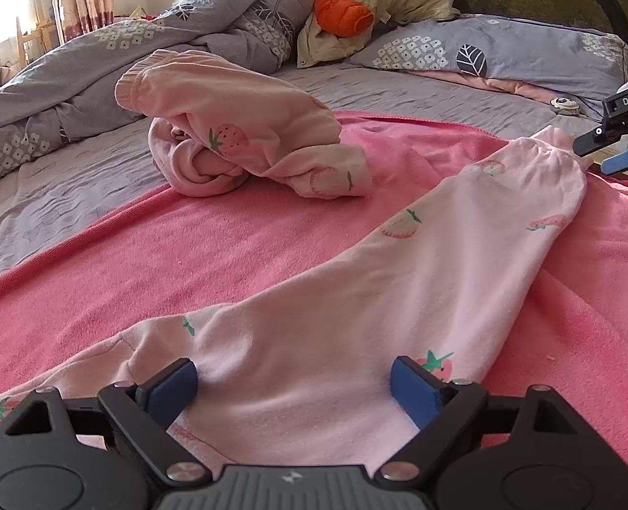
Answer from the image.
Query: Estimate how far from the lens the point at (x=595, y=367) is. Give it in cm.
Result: Its depth is about 13.3 cm.
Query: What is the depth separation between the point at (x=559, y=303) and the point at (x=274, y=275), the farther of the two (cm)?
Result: 5.7 cm behind.
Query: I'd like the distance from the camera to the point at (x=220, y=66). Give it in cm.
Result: It's 30.3 cm away.
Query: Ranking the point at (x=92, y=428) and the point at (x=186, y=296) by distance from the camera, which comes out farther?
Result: That would be the point at (x=186, y=296).
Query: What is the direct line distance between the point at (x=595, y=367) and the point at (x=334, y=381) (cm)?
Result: Around 13.1 cm, point to point.
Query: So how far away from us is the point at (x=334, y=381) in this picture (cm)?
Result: The camera is 14.8 cm from the point at (x=334, y=381).
